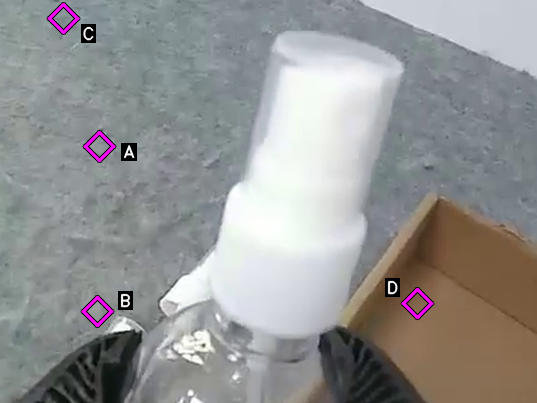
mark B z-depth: 325 millimeters
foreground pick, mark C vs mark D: Mark D
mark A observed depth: 418 millimeters
